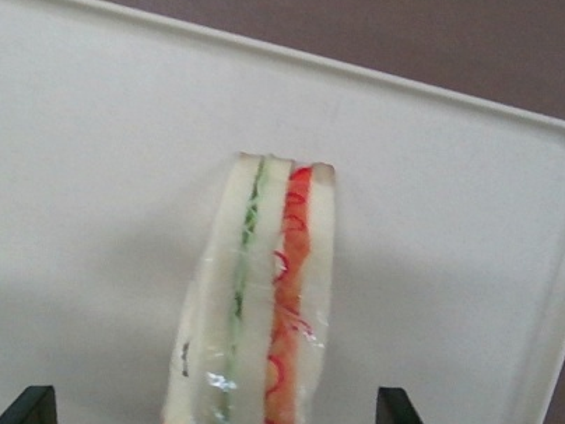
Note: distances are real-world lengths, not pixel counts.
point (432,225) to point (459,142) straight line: 4.4 centimetres
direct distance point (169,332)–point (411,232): 13.2 centimetres
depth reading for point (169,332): 27.0 centimetres
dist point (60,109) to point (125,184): 4.5 centimetres
